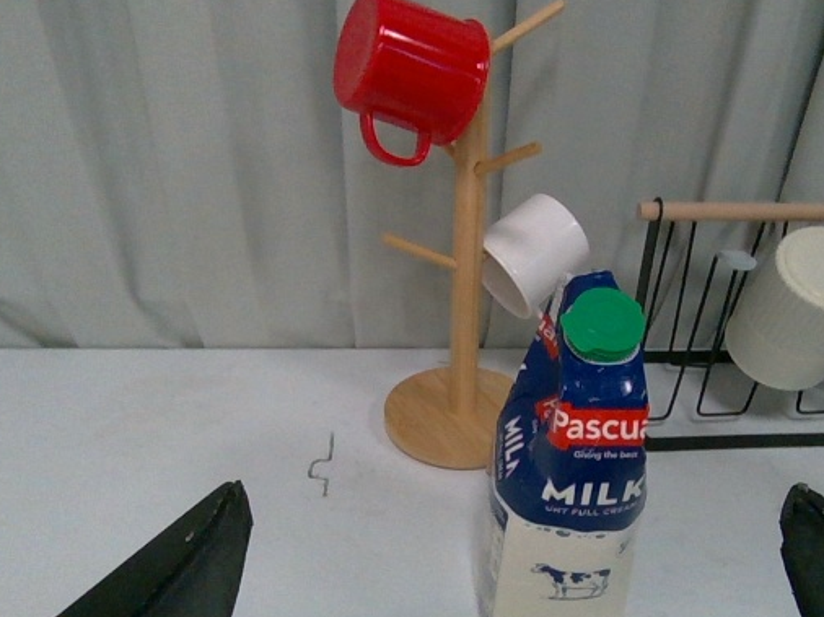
Gripper-to-red mug alignment offset, please. (in millimeters) Format: JSON Use signs: + is left and down. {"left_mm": 28, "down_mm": -25}
The cup at (536, 245), left of the hand or right of it? Format: JSON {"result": "right"}
What is the depth gap between the gripper fingertips and the cup at (536, 245), along the approach direction only in millimeters? Format: JSON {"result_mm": 359}
how much further does the gripper need to advance to be level with the red mug
(in millimeters) Format: JSON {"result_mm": 304}
